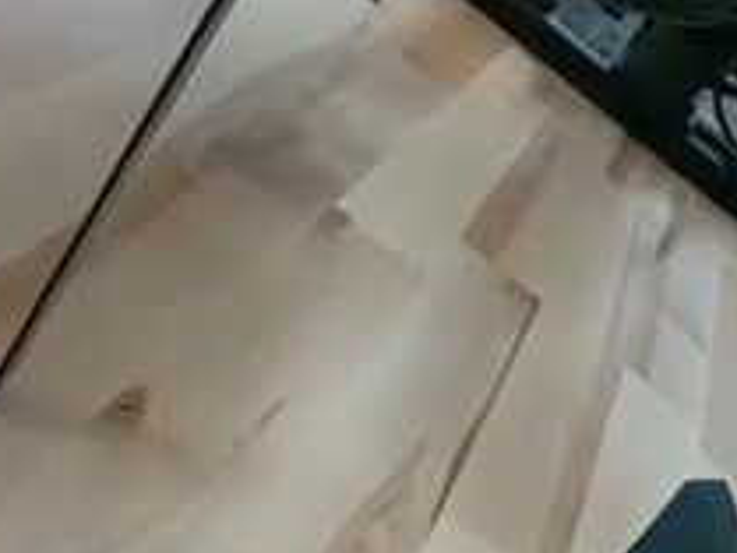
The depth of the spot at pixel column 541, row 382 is 34.1 cm.
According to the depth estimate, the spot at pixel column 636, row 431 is 34.9 cm from the camera.
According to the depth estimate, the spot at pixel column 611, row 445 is 33.8 cm from the camera.
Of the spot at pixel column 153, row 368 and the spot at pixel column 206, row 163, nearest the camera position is the spot at pixel column 153, row 368.
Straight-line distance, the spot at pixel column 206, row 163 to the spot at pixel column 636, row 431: 14.9 cm.
